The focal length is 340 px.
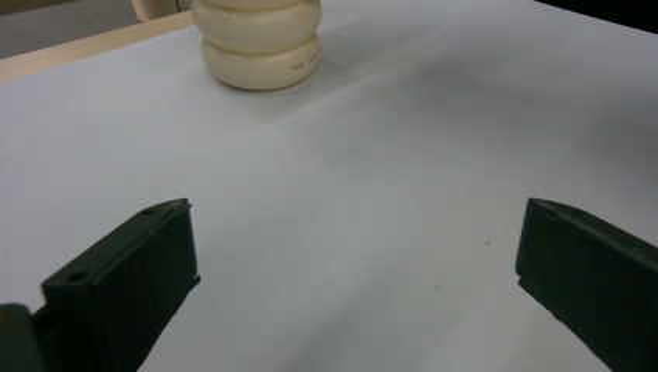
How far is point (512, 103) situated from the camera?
290 mm

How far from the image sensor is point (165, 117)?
26.2 cm

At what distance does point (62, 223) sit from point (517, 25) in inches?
18.81

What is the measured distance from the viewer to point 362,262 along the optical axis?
0.184m

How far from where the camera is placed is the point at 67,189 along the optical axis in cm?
21.0

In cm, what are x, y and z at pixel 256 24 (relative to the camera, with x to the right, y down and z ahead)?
(-5.1, -11.5, 23.8)

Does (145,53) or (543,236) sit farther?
(145,53)

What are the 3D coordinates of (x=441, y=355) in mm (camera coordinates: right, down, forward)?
(51, 78, 153)

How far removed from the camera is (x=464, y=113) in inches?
10.89

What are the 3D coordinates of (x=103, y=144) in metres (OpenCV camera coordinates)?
(-0.161, -0.030, 0.239)

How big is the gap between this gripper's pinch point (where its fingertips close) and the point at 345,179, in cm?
11.2

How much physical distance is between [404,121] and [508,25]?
0.796ft

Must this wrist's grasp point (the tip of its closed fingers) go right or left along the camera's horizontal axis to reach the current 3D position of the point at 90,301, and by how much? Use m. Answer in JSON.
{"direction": "left", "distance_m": 0.050}

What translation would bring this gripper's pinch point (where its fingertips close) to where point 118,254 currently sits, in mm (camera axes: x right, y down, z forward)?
(-50, 6, -49)

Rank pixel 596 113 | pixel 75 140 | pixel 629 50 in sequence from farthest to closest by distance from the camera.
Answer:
pixel 629 50 > pixel 596 113 > pixel 75 140

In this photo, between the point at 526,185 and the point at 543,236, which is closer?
the point at 543,236

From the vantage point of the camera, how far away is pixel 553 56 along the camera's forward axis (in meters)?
0.347

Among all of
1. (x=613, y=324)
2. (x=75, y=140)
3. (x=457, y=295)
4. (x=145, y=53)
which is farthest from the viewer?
(x=145, y=53)

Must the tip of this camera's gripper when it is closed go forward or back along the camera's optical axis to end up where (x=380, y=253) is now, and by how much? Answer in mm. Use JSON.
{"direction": "forward", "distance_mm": 74}

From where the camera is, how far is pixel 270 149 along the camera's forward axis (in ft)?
0.791

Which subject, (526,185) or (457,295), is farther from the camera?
(526,185)

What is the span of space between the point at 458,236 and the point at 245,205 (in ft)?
0.421

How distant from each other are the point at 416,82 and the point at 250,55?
0.484ft

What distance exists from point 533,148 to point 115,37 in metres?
0.455

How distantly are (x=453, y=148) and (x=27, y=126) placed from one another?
31.7 centimetres

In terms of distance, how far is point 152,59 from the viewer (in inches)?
12.59

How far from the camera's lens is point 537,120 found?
274 millimetres
